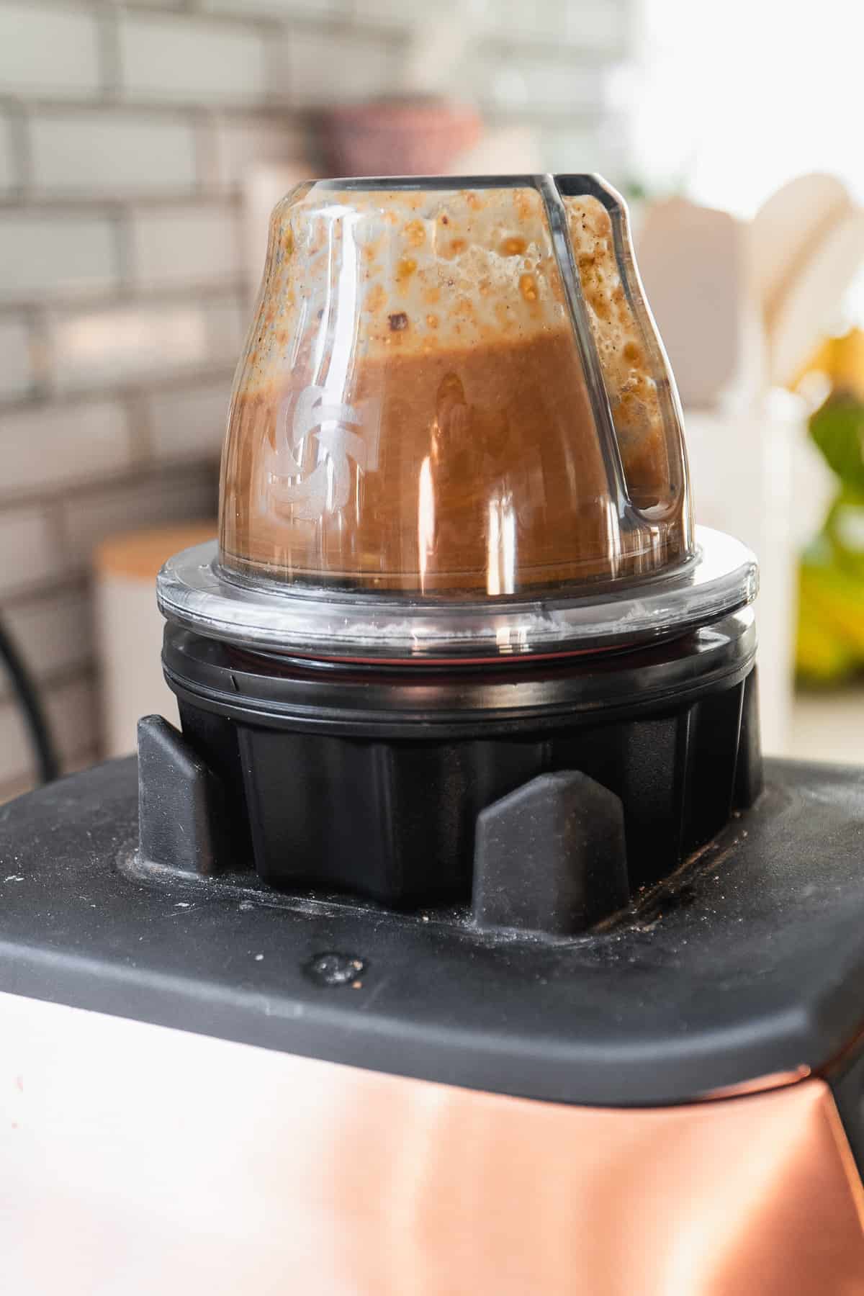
1. Depth estimate for the embossed logo on jar at [329, 456], please. Use inches.
15.7 inches.
2. How far is the embossed logo on jar at [329, 456] away from the inverted blender jar at [448, 539]? Use inches.
1.1 inches.
3. Tell me how far into the scene the inverted blender jar at [448, 539] sits, measured from the camera. Use inches.
15.5 inches.
4. Kindly provide the distance between pixel [729, 810] and pixel [194, 752]. Use inches.
4.5 inches.
5. Need depth of pixel [729, 810] from the camera. Use inches.
17.3 inches.
6. How distant is pixel [506, 528] from pixel [383, 721]? Use inches.
1.7 inches.
7. Quick one: depth of pixel [194, 752]? Use inches.
16.5 inches.
